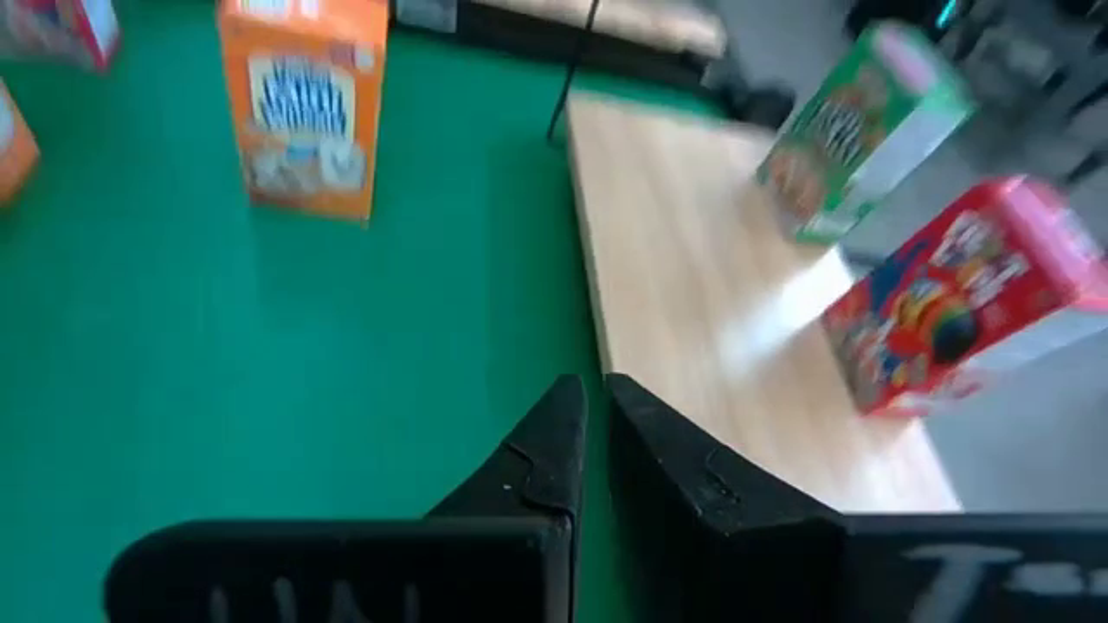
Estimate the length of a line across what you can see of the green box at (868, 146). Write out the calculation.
Physical size ≈ 7.8 cm
Opposite edges: (815, 93), (901, 179)
Apparent size = √((901 - 815)² + (179 - 93)²) = 122 px
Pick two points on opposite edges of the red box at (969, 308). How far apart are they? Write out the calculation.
Physical size ≈ 7.9 cm
Opposite edges: (929, 224), (999, 369)
Apparent size = √((999 - 929)² + (369 - 224)²) = 161 px
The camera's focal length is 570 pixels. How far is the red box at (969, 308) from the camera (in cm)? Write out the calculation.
Distance from the camera = focal length · physical size / apparent size = 570 · 7.9 / 161 = 28.0 cm
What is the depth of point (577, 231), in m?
0.404
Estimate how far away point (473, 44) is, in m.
0.494
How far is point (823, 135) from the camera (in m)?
0.365
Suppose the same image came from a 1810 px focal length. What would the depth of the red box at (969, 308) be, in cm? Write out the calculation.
Distance from the camera = focal length · physical size / apparent size = 1810 · 7.9 / 161 = 88.8 cm
